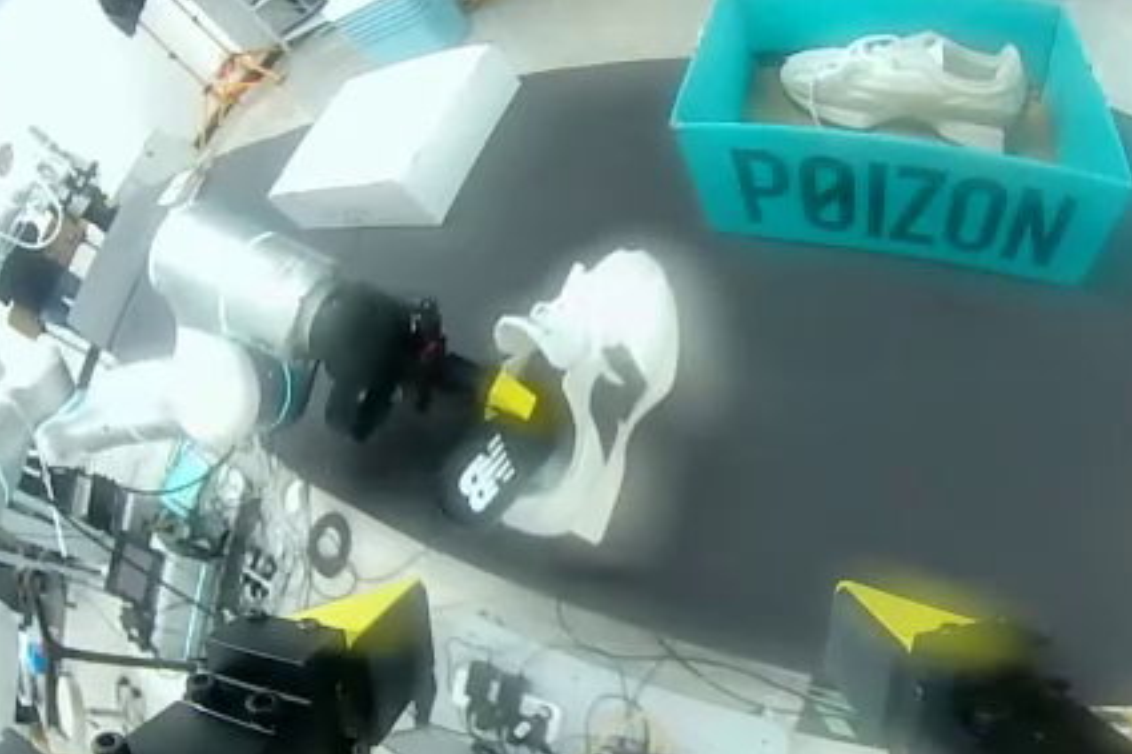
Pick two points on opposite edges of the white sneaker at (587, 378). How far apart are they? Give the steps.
Real size ≈ 25.1 cm
Edge pixels: (583, 266), (595, 543)
Size in pixels = √((595 - 583)² + (543 - 266)²) = 277 px
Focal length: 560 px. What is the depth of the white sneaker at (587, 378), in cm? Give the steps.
Depth = focal length × real size / size in pixels = 560 × 25.1 / 277 = 50.7 cm
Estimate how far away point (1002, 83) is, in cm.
41.9
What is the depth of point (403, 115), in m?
0.707
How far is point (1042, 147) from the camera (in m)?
0.470
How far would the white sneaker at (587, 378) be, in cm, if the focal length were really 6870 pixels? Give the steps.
Depth = focal length × real size / size in pixels = 6870 × 25.1 / 277 = 622.5 cm
